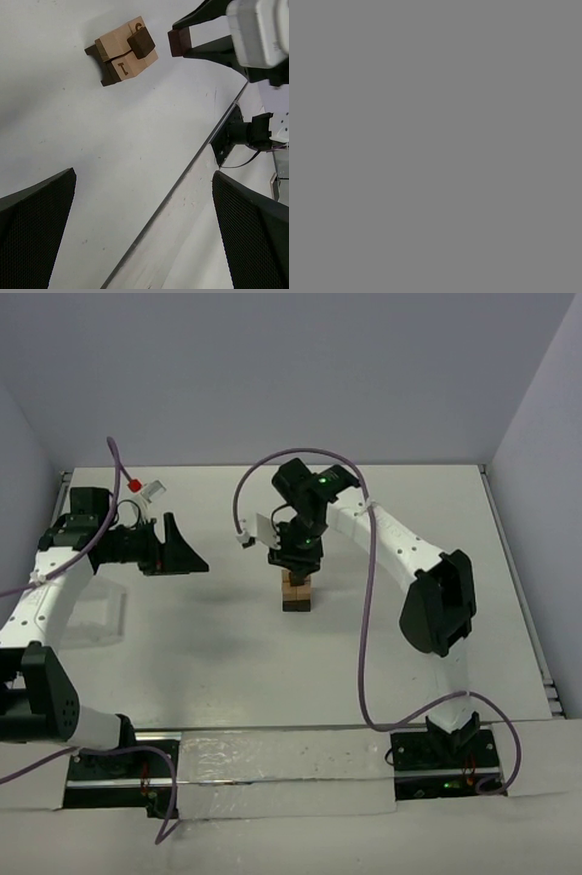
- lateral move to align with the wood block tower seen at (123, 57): Left: 0.03 m
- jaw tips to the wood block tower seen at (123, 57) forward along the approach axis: 0.20 m
